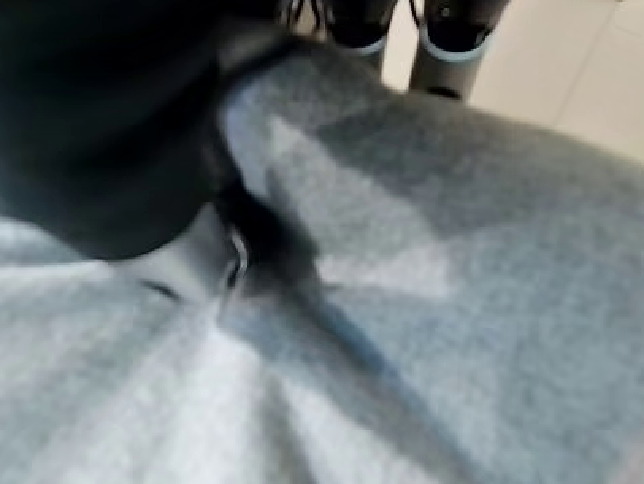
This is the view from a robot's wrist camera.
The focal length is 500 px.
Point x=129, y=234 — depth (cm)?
7.7 cm
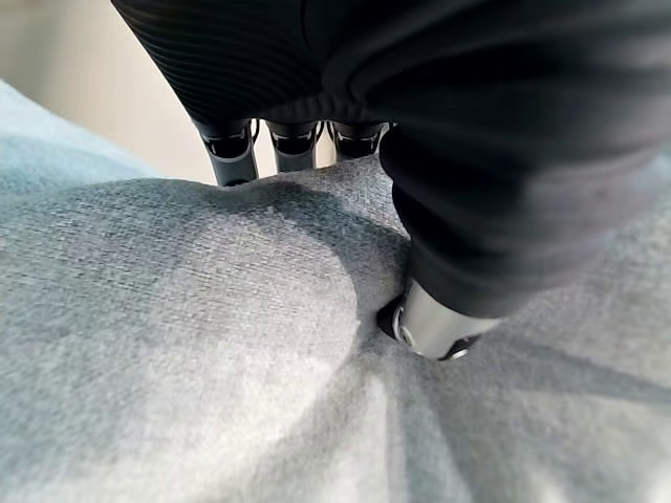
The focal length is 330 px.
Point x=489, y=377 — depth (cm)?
10.9 cm
